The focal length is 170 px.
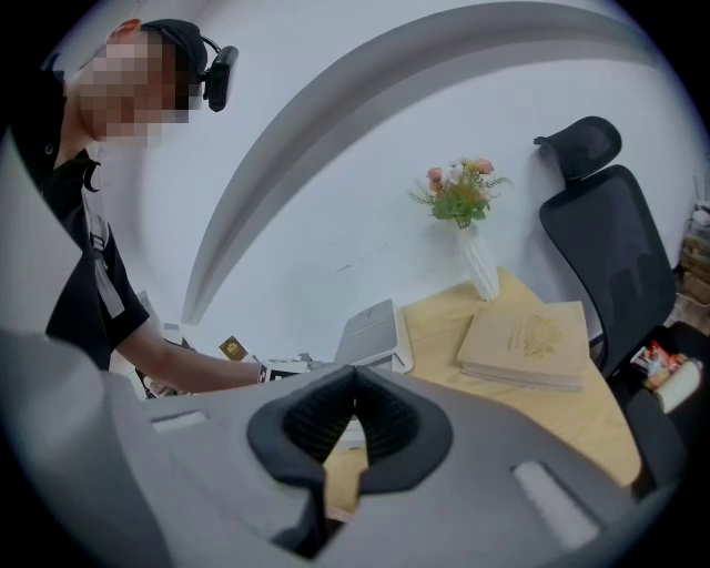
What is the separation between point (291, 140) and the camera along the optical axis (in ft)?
1.58

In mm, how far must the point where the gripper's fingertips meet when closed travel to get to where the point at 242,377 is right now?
287

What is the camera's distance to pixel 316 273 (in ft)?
2.36

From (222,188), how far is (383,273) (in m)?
0.71

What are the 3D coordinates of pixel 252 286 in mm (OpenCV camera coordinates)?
(-614, 26, 906)

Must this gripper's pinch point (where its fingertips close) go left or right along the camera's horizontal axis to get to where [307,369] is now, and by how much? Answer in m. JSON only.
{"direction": "left", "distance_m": 0.071}

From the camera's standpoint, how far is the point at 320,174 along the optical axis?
541mm

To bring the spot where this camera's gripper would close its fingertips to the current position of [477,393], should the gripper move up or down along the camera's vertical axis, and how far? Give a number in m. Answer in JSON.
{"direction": "down", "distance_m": 0.149}

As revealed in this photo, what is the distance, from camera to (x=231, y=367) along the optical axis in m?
0.26

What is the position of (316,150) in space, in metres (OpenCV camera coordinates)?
(-0.139, -0.479, 0.505)

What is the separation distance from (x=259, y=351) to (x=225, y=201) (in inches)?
46.06

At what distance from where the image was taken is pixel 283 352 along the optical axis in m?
1.09

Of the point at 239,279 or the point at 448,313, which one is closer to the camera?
the point at 448,313

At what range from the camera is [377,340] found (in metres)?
0.43

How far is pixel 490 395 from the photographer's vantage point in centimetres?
20.9

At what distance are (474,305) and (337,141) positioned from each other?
0.69m

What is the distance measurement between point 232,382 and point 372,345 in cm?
32.8

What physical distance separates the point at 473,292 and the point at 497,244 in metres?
0.18

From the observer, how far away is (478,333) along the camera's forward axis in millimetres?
289

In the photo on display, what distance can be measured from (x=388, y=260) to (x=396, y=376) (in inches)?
21.10

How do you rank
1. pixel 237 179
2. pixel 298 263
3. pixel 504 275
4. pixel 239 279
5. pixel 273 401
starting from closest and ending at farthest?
pixel 273 401, pixel 504 275, pixel 237 179, pixel 298 263, pixel 239 279

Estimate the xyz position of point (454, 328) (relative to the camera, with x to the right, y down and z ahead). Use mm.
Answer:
(264, 124, 400)

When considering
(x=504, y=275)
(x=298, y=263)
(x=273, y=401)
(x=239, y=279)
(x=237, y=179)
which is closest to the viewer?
(x=273, y=401)

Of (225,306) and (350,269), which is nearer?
(350,269)

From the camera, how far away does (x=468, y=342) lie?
0.29m

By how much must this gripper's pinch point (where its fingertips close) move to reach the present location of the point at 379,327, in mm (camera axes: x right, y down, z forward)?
(79, 79, 366)

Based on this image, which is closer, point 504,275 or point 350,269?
point 504,275
